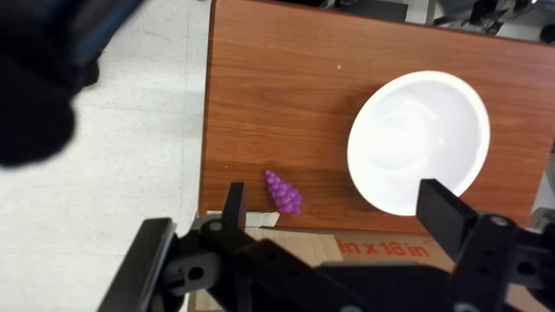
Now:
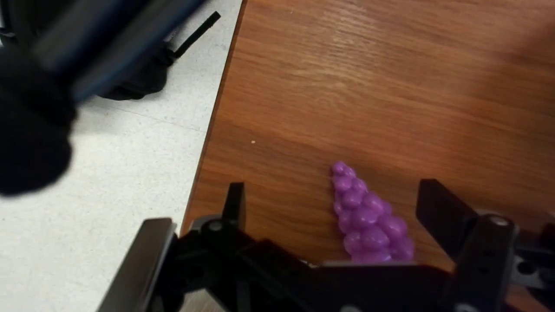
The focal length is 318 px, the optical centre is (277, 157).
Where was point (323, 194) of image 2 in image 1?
[262, 183]
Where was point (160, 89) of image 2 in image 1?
[97, 79]
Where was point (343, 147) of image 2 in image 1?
[268, 161]
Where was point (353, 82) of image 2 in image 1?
[267, 132]
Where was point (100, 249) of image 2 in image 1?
[81, 223]
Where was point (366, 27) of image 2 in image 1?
[269, 106]
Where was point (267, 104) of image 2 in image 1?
[229, 148]
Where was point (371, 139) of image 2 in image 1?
[280, 155]
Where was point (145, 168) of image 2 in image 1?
[101, 150]
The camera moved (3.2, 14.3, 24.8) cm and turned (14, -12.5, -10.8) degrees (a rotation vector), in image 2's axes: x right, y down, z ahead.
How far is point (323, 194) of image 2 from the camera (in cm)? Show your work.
In image 1: (262, 183)
Lens distortion: small
Without the rotation = (262, 183) rotated by (-14, 12.5, 10.8) degrees = (320, 268)
Disparity in y = 268 − 194 = 74 px
Pixels from centre = 268 − 157 = 111 px
Depth = (focal length × move down − pixels from centre × move ahead) / disparity = (318 × 14.3 − 111 × 24.8) / 74 = (4547.4 − 2752.8) / 74 = 1794.6 / 74 = 24.3 cm
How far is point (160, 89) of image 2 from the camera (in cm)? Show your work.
In image 1: (97, 79)
Lens distortion: small
Without the rotation = (97, 79) rotated by (-14, 12.5, 10.8) degrees = (193, 139)
Disparity in y = 139 − 89 = 50 px
Pixels from centre = 139 − 157 = -18 px
Depth = (focal length × move down − pixels from centre × move ahead) / disparity = (318 × 14.3 − (-18) × 24.8) / 50 = (4547.4 − (-446.4)) / 50 = 4993.8 / 50 = 99.9 cm
